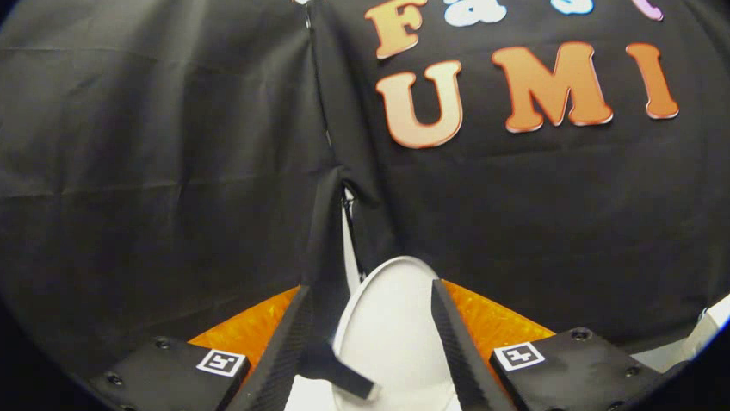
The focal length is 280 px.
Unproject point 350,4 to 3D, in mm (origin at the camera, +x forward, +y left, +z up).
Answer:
(784, 60, 836)

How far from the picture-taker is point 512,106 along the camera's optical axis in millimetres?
642

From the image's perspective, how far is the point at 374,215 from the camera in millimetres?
917

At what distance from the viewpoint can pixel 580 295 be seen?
0.64 m

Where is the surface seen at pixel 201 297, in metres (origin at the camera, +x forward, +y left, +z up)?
(0.592, 0.407, -0.278)

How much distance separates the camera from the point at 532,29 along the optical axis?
540mm

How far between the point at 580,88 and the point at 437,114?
1.433 ft

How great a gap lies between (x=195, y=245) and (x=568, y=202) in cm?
96.6

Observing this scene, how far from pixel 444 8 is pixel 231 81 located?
698mm

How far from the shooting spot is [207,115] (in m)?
0.61

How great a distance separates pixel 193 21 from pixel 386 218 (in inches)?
36.45

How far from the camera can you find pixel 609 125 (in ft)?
1.67

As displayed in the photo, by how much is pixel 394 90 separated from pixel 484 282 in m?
0.74

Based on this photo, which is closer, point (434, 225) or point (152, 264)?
point (152, 264)

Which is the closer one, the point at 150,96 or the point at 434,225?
the point at 150,96

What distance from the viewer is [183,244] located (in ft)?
1.88

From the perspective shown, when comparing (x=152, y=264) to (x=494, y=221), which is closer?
(x=152, y=264)

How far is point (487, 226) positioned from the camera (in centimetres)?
75.3

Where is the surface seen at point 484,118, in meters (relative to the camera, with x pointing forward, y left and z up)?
(0.690, -0.328, 0.267)

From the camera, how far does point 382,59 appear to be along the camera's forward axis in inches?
31.25

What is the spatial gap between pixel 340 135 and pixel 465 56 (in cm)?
49.2
